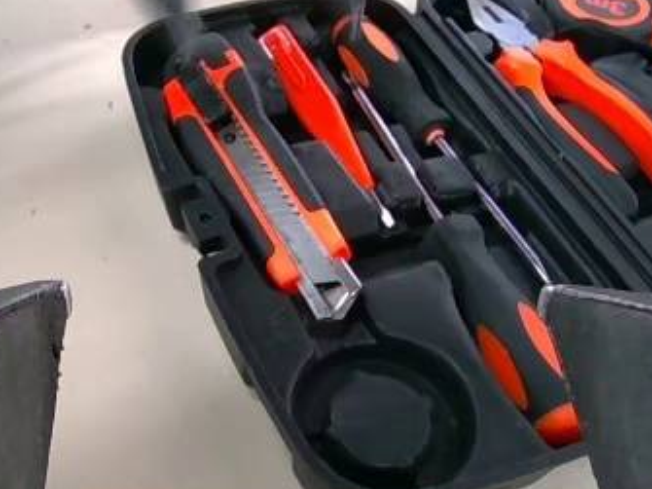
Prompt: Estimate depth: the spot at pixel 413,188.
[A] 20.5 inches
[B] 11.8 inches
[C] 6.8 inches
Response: B

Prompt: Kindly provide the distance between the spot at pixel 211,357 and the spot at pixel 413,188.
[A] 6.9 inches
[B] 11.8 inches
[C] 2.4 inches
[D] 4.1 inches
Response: D

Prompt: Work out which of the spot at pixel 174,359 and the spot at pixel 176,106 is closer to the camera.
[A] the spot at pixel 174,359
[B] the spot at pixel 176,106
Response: A

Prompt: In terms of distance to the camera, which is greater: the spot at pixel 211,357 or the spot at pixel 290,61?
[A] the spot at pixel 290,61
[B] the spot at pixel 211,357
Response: A

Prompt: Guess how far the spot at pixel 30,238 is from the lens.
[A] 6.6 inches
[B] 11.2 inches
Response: B

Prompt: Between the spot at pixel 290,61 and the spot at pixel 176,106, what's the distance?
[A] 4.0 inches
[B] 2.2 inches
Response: B

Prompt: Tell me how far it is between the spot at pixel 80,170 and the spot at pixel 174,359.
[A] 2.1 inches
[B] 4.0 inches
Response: B

